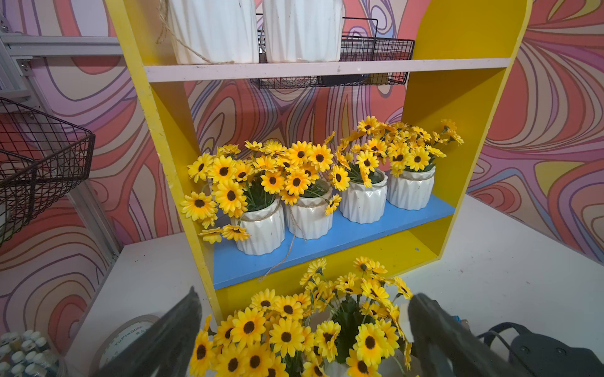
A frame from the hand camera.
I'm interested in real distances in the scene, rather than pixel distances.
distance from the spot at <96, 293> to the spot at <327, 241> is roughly 22.8 inches
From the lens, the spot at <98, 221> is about 21.3 inches away.
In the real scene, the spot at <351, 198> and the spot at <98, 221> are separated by 25.1 inches, point to point.
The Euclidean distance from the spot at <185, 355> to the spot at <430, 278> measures 20.7 inches.
